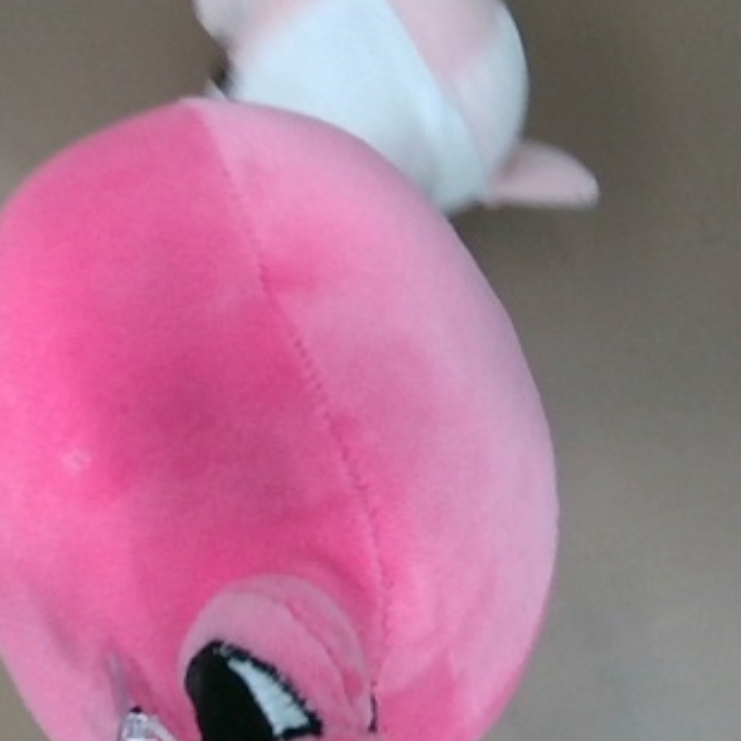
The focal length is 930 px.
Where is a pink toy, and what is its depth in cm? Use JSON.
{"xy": [245, 445], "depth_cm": 16.3}
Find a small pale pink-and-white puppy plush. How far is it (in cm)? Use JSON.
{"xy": [352, 10], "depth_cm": 28.1}
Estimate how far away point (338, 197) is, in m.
0.19
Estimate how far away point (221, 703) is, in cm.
12.8
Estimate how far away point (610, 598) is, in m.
0.65
